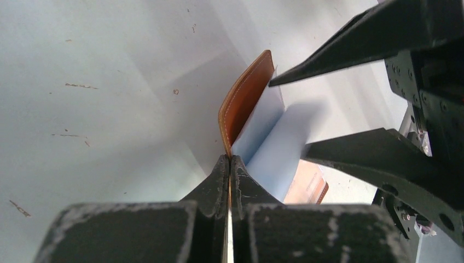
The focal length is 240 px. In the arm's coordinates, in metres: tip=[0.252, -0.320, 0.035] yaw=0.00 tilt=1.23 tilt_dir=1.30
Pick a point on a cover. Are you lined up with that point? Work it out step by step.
Cover: pixel (249, 93)
Spot straight below the gripper: (207, 165)
Offset right in the image ≈ 0.004 m
Offset up in the image ≈ 0.042 m
Image right, in the arm's axes = (cos(yaw), sin(yaw)) = (cos(0.00), sin(0.00)) = (1.000, 0.000)
Image up, in the arm's axes = (-sin(yaw), cos(yaw)) = (0.000, 1.000)
Move = offset right * image right + offset up * image up = 0.004 * (1.000, 0.000) + 0.042 * (0.000, 1.000) = (0.004, 0.042) m
Goal = tip + move = (0.252, -0.320) + (0.004, 0.042) = (0.256, -0.278) m
Distance to move = sqrt(0.004^2 + 0.042^2) = 0.042 m
Lined up (within 0.02 m)? 0.042 >= 0.02, so no
